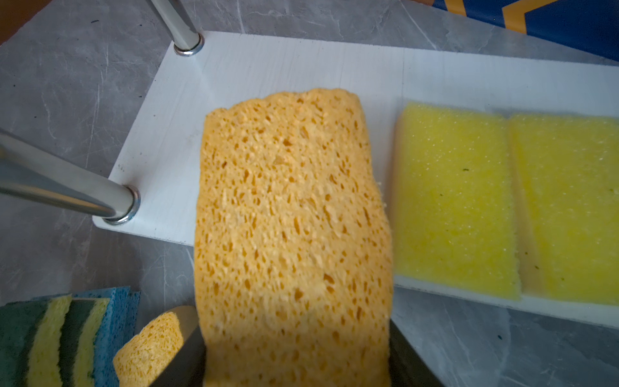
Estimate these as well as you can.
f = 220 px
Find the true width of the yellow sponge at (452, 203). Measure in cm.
7 cm

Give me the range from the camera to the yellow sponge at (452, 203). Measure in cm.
14 cm

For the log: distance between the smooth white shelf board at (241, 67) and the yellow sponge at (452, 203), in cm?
20 cm

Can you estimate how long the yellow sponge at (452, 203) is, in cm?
11 cm

